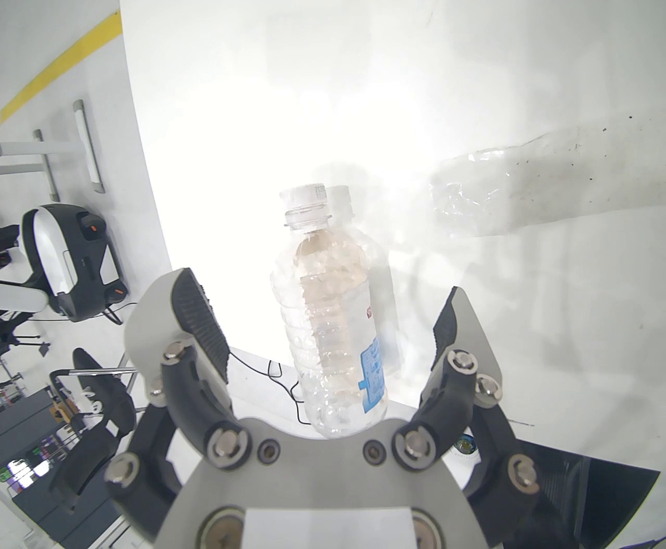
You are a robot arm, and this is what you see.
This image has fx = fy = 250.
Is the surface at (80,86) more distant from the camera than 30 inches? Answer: yes
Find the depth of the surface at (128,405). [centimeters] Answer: 120.8 centimeters
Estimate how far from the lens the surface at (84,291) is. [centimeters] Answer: 134.2 centimeters
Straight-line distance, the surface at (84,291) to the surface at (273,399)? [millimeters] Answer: 1240 millimeters
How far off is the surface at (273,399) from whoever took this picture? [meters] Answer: 1.302 meters
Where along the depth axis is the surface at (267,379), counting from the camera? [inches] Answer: 50.3 inches
